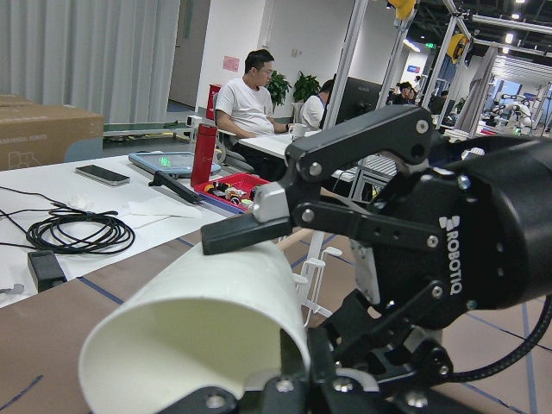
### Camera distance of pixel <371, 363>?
Approximately 20.7 cm.

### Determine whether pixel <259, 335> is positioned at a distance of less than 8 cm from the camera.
No.

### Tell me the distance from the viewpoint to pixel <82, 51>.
About 358.4 cm from the camera.

